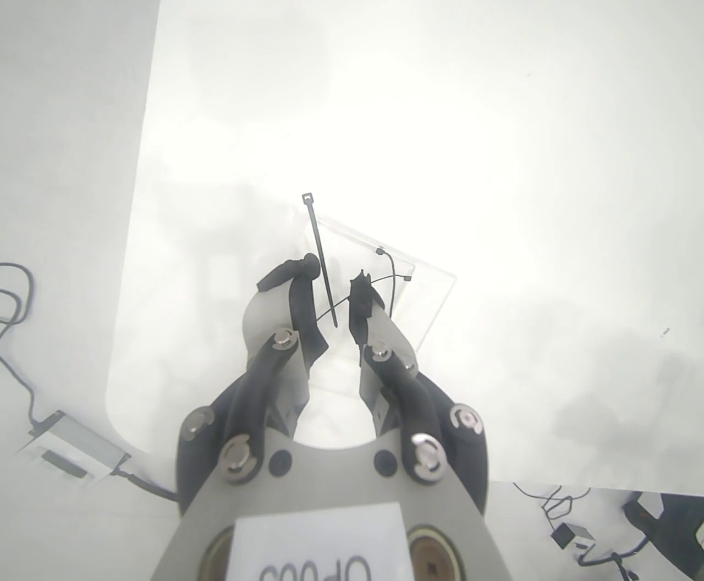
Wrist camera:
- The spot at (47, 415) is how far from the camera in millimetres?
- 819 mm
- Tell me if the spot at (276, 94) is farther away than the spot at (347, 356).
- no
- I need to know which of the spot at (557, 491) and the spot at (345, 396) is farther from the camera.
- the spot at (557, 491)
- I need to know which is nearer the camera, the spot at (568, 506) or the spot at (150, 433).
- the spot at (150, 433)
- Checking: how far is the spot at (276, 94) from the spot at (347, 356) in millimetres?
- 177 mm
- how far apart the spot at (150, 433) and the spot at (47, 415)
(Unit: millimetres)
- 1099 mm
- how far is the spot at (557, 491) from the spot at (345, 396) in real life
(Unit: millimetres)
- 2224 mm
